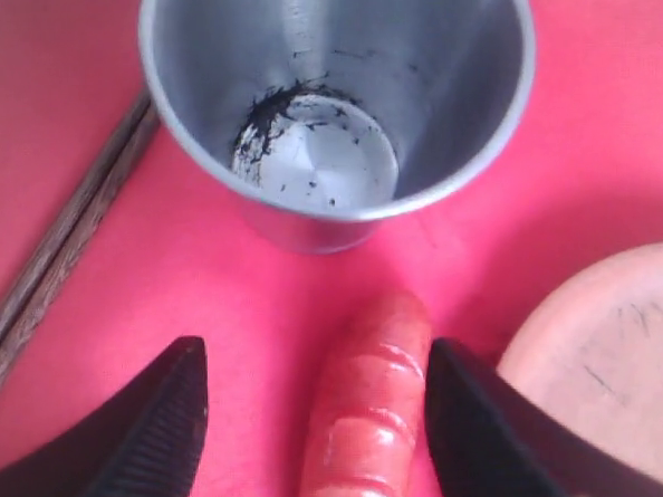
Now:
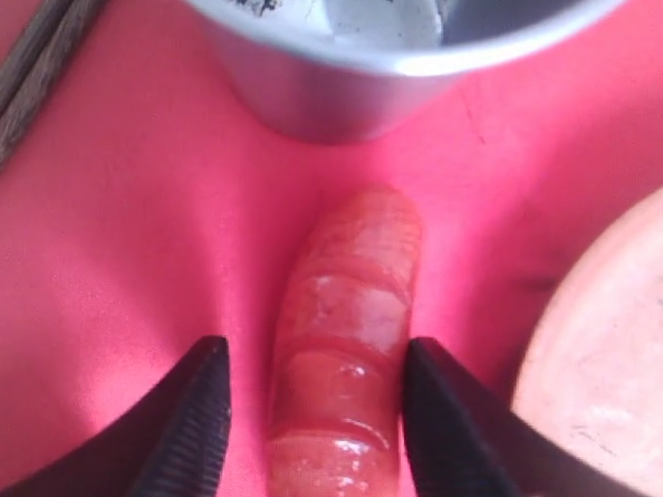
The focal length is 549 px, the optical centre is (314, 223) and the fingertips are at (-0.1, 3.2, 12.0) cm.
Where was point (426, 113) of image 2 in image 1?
[391, 227]
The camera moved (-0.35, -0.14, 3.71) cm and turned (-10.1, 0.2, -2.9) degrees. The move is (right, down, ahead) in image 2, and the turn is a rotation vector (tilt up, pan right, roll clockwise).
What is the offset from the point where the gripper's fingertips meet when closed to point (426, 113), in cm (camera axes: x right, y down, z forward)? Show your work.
Match in image 1: (391, 227)
Lens distortion: small
With the camera's turn undone = (391, 227) rotated by (10.1, -0.2, 2.9) degrees = (392, 133)
Parallax in x = 392 - 426 = -34 px
Pixels from centre = 392 - 314 = 78 px
Depth = (focal length × move right - pixels from centre × move ahead) / parallax = (549 × (-0.35) - 78 × 3.71) / (-34) = (-192.15 - 289.38) / (-34) = -481.53 / (-34) = 14.2 cm
Right of the camera = (x - centre x) × depth / focal length = (426 - 314) × 14.2 / 549 = 2.9 cm
Down from the camera = (y - centre y) × depth / focal length = (113 - 223) × 14.2 / 549 = -2.8 cm
Offset = (right, down, depth) - fingertips = (2.9, -2.8, 14.2) - (-0.1, 3.2, 12.0) = (3.0, -6.0, 2.2) cm
Between the fingers? no
